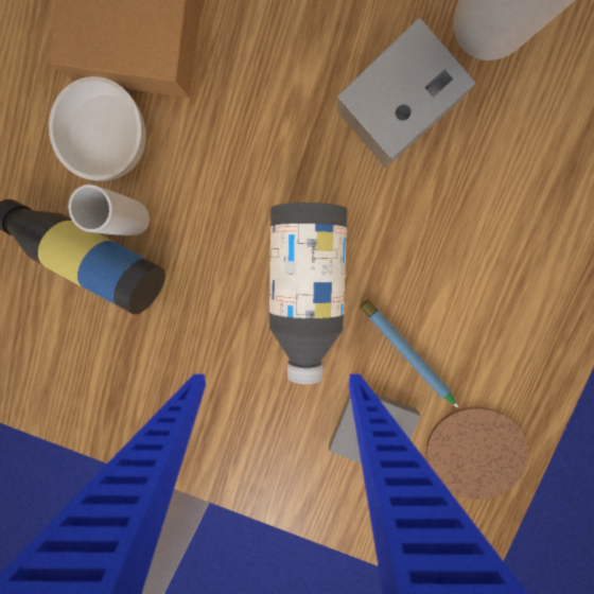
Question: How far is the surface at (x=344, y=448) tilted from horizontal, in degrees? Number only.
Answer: 0

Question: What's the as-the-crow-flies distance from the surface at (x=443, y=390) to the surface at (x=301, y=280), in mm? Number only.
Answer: 166

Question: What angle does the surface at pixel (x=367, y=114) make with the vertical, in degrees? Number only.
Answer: 90

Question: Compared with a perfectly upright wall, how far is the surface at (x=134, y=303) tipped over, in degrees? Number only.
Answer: 2

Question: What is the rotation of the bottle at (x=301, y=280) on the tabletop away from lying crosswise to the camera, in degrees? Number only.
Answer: 89

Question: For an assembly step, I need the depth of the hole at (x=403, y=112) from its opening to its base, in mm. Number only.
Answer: 14

